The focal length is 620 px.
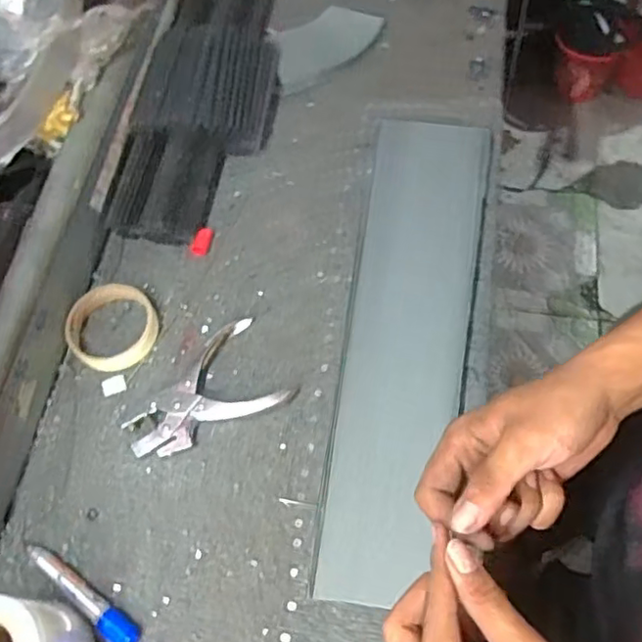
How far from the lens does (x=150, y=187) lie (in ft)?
2.22

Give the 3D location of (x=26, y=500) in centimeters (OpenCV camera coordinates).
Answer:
(-26.4, 16.1, 55.5)

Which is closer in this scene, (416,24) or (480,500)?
(480,500)

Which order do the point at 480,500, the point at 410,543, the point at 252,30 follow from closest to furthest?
the point at 480,500 < the point at 410,543 < the point at 252,30

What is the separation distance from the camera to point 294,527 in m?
0.54

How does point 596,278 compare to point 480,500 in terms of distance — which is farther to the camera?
point 596,278

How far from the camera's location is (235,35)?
2.512ft

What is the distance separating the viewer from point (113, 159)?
0.66 m

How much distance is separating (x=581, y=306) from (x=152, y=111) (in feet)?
4.15

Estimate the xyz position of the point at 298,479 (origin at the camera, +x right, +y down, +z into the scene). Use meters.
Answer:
(-0.020, 0.141, 0.551)

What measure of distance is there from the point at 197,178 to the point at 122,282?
0.14 metres

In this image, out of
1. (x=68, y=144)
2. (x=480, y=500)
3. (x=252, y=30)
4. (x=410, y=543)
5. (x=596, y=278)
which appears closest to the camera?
(x=480, y=500)

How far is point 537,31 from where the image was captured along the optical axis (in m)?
1.78

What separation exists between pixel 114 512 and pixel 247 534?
0.398 ft

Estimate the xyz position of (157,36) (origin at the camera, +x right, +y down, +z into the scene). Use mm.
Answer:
(-194, -336, 733)

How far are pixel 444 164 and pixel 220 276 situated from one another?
275 mm

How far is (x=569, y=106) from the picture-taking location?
71.51 inches

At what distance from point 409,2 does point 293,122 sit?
0.820ft

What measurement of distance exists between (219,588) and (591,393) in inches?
13.27

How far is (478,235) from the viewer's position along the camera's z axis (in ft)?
2.15

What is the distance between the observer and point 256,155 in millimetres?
719

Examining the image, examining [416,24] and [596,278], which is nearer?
[416,24]

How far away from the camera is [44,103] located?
0.65 metres
